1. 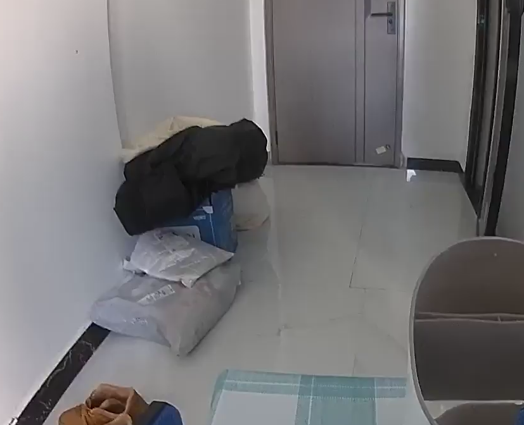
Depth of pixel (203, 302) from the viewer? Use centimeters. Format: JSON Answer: {"estimate_cm": 108.2}
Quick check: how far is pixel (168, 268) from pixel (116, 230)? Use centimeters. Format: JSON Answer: {"estimate_cm": 23.2}
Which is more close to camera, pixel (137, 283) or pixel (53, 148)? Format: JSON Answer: {"estimate": "pixel (53, 148)"}
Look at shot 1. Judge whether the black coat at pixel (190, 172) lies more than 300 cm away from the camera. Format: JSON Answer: {"estimate": false}
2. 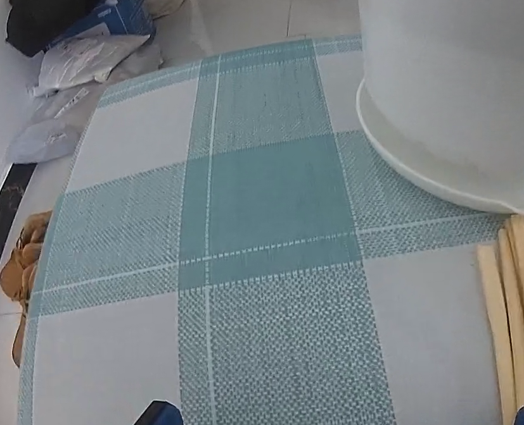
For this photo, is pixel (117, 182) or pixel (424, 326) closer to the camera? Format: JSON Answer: {"estimate": "pixel (424, 326)"}
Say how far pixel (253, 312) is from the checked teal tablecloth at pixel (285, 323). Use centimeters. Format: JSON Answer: {"estimate_cm": 1.3}
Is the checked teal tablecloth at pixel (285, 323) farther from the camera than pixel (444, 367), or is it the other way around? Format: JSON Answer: {"estimate": "checked teal tablecloth at pixel (285, 323)"}
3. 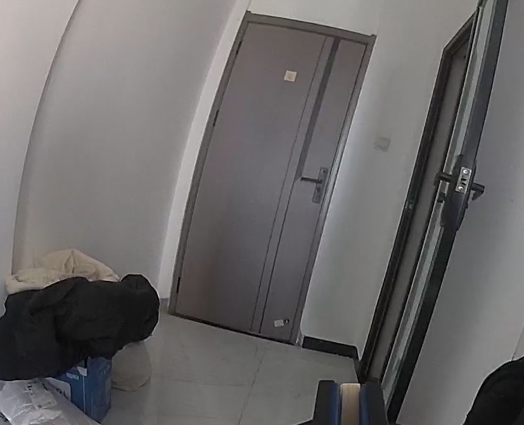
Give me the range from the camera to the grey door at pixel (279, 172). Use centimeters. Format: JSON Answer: {"estimate_cm": 238.1}
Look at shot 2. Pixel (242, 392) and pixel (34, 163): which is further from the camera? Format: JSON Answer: {"estimate": "pixel (34, 163)"}
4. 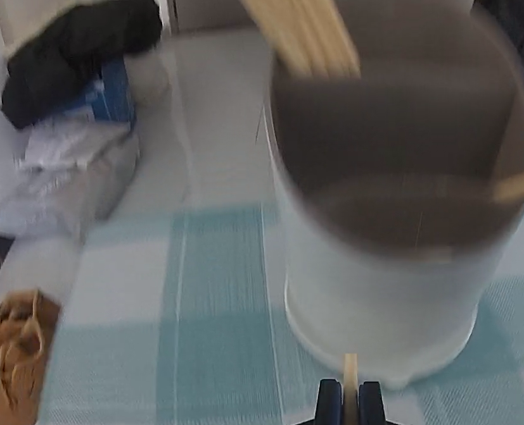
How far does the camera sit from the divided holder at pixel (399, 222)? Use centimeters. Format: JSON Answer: {"estimate_cm": 15.7}
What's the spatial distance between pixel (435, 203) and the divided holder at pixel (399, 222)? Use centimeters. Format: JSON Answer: {"estimate_cm": 1.8}
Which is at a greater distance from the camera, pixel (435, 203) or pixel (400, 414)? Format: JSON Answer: {"estimate": "pixel (400, 414)"}
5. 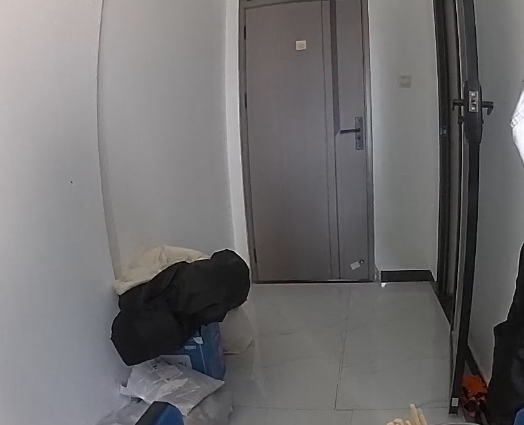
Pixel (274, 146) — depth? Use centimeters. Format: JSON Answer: {"estimate_cm": 260.9}
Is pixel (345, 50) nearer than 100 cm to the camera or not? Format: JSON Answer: {"estimate": false}
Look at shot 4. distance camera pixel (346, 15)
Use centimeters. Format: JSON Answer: {"estimate_cm": 18.4}
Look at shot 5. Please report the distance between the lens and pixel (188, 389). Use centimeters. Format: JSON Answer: {"estimate_cm": 115.5}
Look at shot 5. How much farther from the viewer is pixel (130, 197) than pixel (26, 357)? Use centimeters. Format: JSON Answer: {"estimate_cm": 61.8}
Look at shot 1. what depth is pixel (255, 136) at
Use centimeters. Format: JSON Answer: {"estimate_cm": 134.9}
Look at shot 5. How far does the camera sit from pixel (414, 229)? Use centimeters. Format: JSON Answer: {"estimate_cm": 243.6}
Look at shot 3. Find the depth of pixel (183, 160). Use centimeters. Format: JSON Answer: {"estimate_cm": 239.9}
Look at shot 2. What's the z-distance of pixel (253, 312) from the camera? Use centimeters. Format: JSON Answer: {"estimate_cm": 13.7}
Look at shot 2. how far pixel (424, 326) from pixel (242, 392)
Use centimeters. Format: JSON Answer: {"estimate_cm": 6.6}
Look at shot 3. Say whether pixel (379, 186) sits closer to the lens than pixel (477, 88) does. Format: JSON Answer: {"estimate": false}
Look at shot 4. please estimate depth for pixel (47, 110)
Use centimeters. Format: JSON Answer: {"estimate_cm": 96.0}
